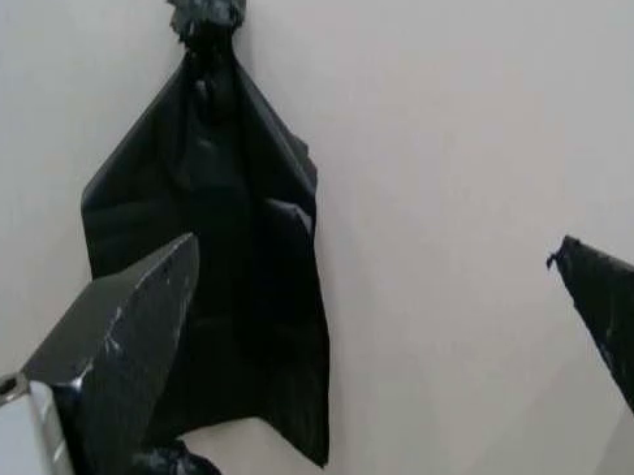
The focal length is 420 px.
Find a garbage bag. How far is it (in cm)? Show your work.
Position in the image: (210, 165)
Endpoints: (84, 228), (315, 210)
Size in the image = sqrt((315 - 84)**2 + (228 - 210)**2) = 232 px
Physical size ~ 25.4 cm
Distance from the camera = focal length * physical size / size in the image = 420 * 25.4 / 232 = 46.0 cm
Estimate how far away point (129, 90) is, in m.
0.504
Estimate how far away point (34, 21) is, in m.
0.493
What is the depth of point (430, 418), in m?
0.564
